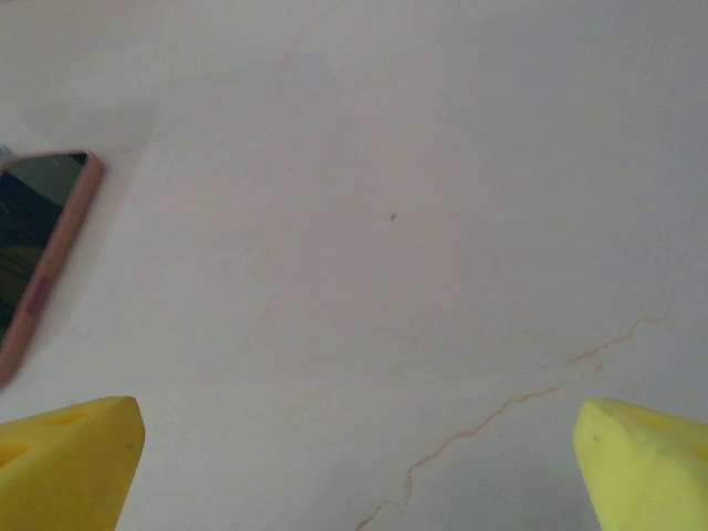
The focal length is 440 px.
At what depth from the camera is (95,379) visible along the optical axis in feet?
0.669

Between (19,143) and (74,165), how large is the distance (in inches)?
3.24

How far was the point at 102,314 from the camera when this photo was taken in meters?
0.221

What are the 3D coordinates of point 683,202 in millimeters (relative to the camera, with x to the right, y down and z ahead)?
(138, -26, 179)

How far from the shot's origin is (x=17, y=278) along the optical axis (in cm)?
23.3

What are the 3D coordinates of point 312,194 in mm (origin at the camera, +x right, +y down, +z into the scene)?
(-20, -37, 226)

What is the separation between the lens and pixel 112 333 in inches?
8.43

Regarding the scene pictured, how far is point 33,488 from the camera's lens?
6.6 cm

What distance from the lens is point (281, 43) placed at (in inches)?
11.47

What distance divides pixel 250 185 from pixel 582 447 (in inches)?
7.79

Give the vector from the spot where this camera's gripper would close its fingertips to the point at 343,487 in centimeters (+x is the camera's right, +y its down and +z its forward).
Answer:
(-0.4, 4.8, 6.5)

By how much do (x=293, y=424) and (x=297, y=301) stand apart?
54mm

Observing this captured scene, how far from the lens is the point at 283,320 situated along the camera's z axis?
19.6 cm

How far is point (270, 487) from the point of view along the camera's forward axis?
0.165m

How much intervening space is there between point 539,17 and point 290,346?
231mm

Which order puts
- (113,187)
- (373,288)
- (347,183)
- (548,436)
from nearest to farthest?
(548,436), (373,288), (347,183), (113,187)

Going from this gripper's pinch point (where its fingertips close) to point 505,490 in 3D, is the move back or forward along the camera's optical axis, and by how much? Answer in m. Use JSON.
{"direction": "forward", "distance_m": 0.053}

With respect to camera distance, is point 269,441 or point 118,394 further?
point 118,394

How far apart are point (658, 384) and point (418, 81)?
0.188 m

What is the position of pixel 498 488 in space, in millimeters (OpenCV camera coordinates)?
(50, 76, 148)

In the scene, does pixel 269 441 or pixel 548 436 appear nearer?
pixel 548 436

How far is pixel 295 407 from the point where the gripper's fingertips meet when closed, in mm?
89

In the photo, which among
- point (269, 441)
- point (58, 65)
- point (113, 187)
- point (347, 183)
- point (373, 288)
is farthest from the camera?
point (58, 65)

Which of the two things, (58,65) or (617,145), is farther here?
(58,65)

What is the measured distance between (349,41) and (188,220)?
0.500 ft

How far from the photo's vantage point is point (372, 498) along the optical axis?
0.509 ft

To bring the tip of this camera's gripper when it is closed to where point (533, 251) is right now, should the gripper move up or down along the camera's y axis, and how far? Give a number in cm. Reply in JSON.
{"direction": "up", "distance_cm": 4.0}
